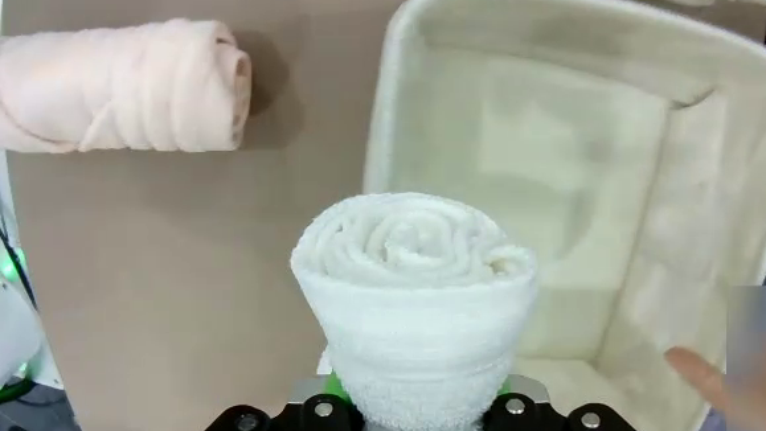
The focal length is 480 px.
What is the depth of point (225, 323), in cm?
35.2
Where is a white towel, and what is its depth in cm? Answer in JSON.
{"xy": [418, 291], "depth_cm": 9.6}
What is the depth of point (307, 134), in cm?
30.0
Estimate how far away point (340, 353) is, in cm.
10.9
